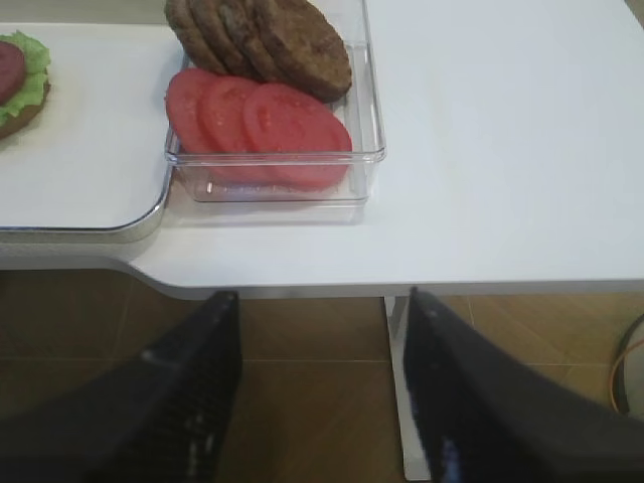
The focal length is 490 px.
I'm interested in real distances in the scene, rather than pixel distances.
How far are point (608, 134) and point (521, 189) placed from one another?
0.099m

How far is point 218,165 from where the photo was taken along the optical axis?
0.298m

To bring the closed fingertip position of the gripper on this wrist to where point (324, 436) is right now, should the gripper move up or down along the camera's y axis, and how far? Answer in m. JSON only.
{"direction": "down", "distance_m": 0.409}

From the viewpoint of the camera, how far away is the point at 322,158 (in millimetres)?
297

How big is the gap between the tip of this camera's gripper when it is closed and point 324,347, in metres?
1.063

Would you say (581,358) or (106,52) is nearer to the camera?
(106,52)

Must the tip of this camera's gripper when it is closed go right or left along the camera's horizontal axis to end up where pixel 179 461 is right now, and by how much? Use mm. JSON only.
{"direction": "left", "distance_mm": 22}

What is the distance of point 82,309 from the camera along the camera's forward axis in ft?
3.893

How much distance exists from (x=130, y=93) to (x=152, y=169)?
8.7 centimetres

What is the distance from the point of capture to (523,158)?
14.39 inches

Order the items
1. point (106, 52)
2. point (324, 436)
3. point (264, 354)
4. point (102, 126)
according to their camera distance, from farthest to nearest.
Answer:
point (264, 354) → point (324, 436) → point (106, 52) → point (102, 126)

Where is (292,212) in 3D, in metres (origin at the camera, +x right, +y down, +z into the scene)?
(-0.022, -0.009, 0.330)

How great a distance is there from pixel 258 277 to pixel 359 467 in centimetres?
84.6

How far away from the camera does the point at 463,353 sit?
0.284ft

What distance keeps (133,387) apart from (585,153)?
1.245 ft

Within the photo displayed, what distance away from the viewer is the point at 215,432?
101mm

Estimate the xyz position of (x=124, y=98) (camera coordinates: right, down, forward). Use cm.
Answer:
(-15.7, -10.1, 38.8)

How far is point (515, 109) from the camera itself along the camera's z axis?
397 mm

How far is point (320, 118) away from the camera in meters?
0.350

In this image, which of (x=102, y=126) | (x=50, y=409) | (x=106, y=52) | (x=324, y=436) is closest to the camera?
(x=50, y=409)

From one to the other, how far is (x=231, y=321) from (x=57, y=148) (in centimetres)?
30.8

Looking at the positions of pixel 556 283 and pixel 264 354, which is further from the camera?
pixel 264 354

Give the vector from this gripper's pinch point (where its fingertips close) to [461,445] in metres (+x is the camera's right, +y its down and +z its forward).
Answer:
(0.022, 0.002, -0.039)

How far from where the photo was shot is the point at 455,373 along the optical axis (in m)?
0.083

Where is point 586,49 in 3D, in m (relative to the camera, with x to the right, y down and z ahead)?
(0.235, -0.159, 0.446)

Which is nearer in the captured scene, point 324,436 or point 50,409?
point 50,409

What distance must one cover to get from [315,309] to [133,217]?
0.916 meters
